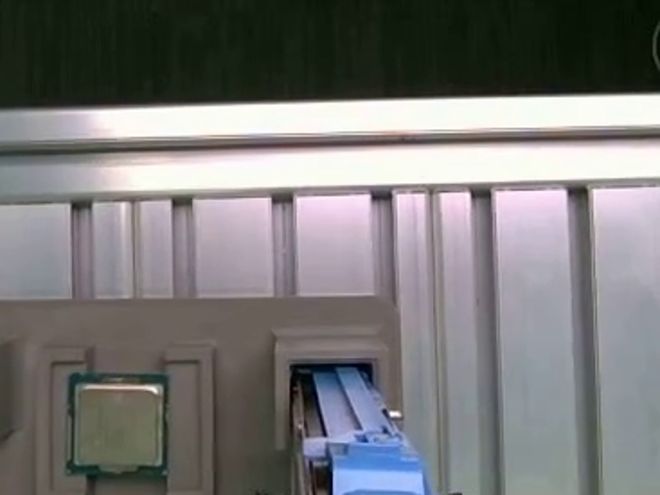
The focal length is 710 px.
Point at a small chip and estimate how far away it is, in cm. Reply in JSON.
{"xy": [115, 409], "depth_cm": 26.0}
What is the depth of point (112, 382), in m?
0.261
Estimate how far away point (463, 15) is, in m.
1.108
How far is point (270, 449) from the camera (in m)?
0.272
